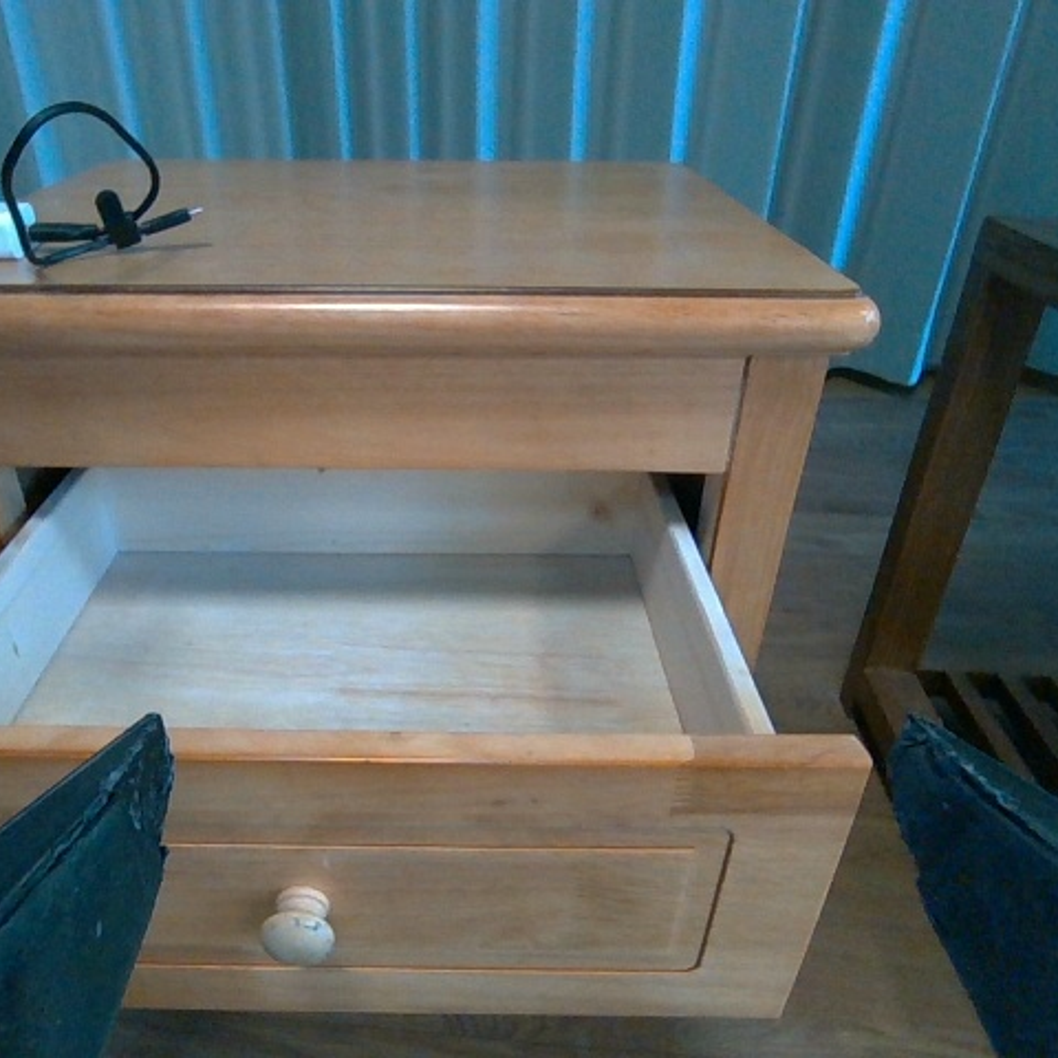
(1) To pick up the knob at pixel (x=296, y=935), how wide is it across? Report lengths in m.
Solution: Something like 0.022 meters.
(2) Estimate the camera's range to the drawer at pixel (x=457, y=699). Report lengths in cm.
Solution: It's roughly 44.8 centimeters from the lens.
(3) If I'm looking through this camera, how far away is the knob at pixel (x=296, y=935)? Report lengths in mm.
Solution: 289 millimeters from the camera.
